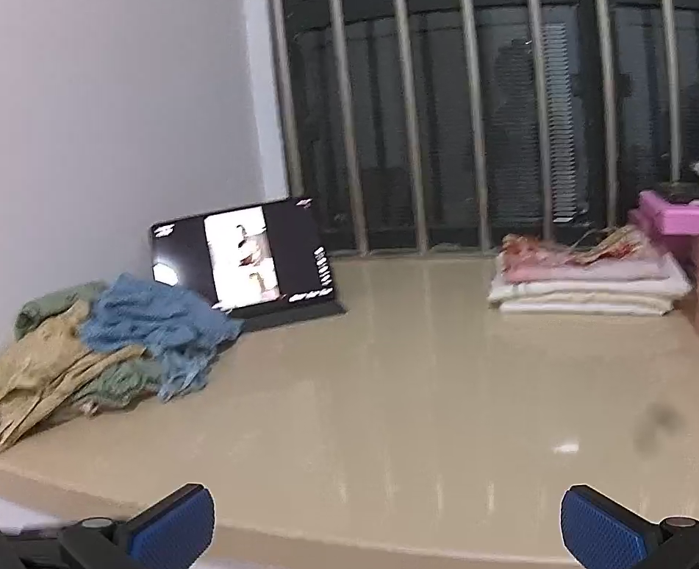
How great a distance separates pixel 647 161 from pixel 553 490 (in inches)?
31.84

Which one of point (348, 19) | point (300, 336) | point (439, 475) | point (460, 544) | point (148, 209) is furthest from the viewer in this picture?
point (348, 19)

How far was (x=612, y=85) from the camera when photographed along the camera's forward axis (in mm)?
889

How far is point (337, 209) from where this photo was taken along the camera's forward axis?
119.8cm

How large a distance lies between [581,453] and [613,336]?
263mm

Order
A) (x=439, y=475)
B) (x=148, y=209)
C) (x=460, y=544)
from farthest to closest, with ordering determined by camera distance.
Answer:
(x=148, y=209), (x=439, y=475), (x=460, y=544)

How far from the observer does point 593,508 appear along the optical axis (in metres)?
0.101

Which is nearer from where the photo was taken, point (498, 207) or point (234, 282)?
point (234, 282)

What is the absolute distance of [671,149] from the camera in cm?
88.6

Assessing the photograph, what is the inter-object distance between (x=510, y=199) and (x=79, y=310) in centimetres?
82.4

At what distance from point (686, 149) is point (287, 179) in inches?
33.86

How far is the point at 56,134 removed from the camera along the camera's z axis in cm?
68.4

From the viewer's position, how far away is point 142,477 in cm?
45.8

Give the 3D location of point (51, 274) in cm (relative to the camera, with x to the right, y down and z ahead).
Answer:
(-41.5, -2.6, 68.1)

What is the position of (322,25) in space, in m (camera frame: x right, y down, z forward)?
(-0.066, -0.566, 1.097)

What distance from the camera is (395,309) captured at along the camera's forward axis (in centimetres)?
82.2

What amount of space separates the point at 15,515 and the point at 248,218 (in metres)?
0.582

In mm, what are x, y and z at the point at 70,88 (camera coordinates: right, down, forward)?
(-413, -300, 699)

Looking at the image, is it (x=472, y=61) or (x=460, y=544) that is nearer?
(x=460, y=544)

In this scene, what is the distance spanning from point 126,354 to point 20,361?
141mm

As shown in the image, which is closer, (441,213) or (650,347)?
(650,347)

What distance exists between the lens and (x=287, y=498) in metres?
0.410

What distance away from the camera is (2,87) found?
582mm
